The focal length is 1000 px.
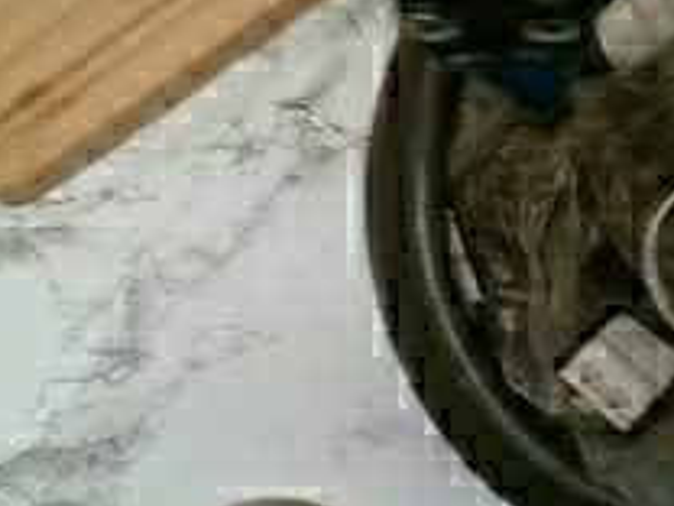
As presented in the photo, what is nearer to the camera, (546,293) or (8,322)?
(546,293)

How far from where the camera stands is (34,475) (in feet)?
1.215

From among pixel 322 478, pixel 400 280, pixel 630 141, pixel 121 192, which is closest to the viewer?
pixel 630 141

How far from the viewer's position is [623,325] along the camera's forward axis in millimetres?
173

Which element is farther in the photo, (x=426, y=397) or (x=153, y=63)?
(x=153, y=63)

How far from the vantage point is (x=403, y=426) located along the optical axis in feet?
1.110

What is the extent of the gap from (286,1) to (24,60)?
9.1cm

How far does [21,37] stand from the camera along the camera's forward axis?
360 mm

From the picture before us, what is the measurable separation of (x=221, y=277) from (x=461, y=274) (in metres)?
0.171

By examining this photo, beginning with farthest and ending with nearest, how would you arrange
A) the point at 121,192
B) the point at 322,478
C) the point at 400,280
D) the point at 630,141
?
the point at 121,192 → the point at 322,478 → the point at 400,280 → the point at 630,141

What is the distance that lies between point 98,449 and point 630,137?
0.824 feet

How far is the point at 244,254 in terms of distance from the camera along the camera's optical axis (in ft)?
1.167

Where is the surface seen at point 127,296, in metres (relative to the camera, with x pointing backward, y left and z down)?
(-0.365, 0.072, 0.016)

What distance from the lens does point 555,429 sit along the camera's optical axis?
7.44 inches

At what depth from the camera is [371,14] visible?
1.144 feet

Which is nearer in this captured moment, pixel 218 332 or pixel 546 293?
pixel 546 293

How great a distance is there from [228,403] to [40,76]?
127mm

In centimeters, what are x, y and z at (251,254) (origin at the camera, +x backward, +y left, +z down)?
(-35.5, 2.9, 0.1)

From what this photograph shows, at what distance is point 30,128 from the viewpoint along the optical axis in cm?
35.7

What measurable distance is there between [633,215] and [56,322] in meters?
0.253

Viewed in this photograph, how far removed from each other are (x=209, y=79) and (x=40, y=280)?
0.306ft

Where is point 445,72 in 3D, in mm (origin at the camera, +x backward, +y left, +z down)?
(-197, -21, -35)

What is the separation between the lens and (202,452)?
355 mm
